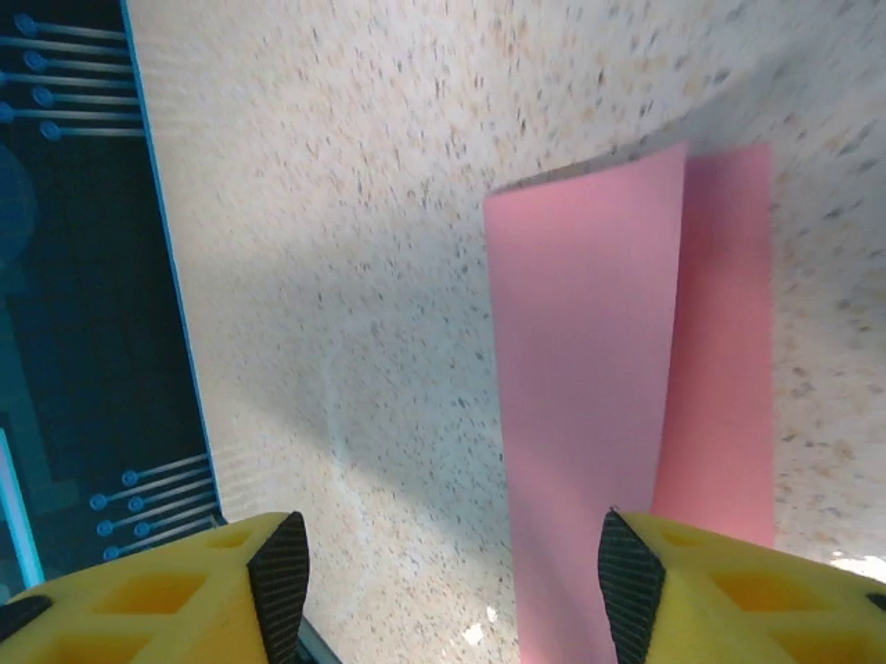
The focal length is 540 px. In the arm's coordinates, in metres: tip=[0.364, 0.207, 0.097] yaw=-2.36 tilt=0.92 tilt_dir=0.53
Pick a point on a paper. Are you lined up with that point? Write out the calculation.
Paper: pixel (583, 248)
Spot straight below the gripper: (710, 410)
Offset right in the image ≈ -0.045 m
Offset up in the image ≈ 0.040 m
Image right, in the arm's axes = (cos(yaw), sin(yaw)) = (cos(-2.36), sin(-2.36)) = (-0.710, -0.704)
Image up, in the arm's axes = (-sin(yaw), cos(yaw)) = (0.704, -0.710)
Move = offset right × image right + offset up × image up = -0.045 × (-0.710, -0.704) + 0.040 × (0.704, -0.710) = (0.060, 0.003) m
Target = tip + move = (0.364, 0.207) + (0.060, 0.003) = (0.424, 0.210) m
Length of the move = √(0.060² + 0.003²) = 0.060 m
Lined up (within 0.02 m)? 0.060 ≥ 0.02, so no
